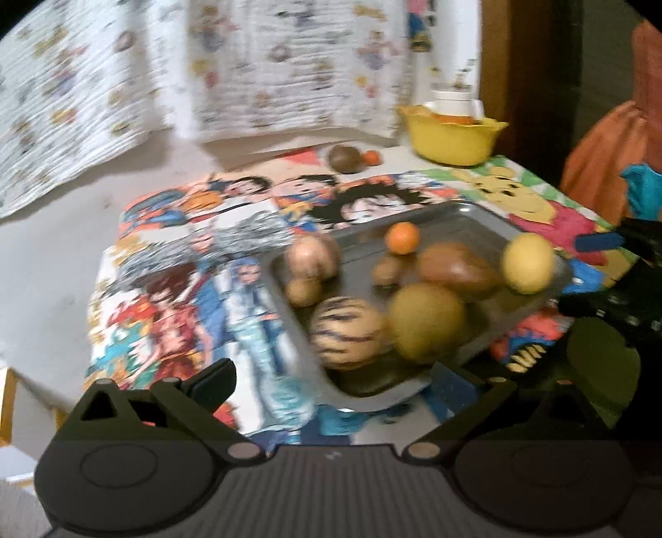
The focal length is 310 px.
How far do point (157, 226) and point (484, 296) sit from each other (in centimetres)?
42.4

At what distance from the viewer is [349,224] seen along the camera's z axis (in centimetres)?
38.2

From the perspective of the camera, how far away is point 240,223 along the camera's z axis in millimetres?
389

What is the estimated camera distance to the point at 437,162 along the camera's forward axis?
563 mm

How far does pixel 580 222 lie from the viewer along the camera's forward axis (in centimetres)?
38.9

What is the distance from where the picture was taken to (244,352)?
9.41 inches

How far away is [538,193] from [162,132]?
689 mm

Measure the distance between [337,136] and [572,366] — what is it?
0.557 meters

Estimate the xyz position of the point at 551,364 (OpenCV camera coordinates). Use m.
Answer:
(0.182, 0.065, 0.204)

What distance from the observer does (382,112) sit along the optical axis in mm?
544

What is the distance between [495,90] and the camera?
0.506 meters

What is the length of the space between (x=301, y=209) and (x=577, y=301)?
0.358m

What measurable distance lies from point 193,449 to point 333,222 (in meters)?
0.355

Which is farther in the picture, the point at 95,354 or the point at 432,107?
the point at 432,107

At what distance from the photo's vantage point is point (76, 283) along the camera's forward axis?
477 mm

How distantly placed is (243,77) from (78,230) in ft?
1.364

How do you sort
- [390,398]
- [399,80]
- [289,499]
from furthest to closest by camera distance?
[399,80] > [390,398] > [289,499]

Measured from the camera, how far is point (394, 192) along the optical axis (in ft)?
1.477

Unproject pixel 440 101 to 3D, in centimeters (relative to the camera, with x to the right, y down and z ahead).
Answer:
(20.1, -35.4, 48.0)

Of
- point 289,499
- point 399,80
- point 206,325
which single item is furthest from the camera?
point 399,80

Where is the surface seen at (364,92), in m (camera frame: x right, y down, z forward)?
(0.058, -0.373, 0.502)

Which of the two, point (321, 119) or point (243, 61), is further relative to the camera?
point (321, 119)

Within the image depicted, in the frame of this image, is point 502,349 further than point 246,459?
Yes
